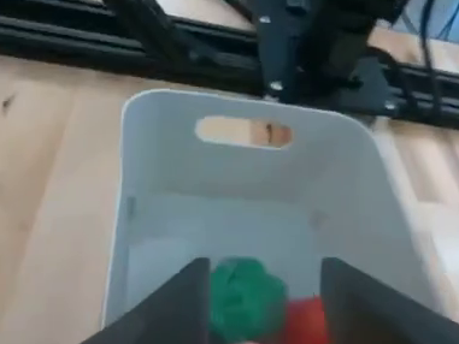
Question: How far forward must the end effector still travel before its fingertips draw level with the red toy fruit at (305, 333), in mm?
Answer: about 63 mm

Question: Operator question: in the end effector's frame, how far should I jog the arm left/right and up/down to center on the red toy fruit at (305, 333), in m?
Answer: 0.024 m to the right and 0.074 m down

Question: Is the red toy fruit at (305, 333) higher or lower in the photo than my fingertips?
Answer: lower

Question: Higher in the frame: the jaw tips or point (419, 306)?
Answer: the jaw tips

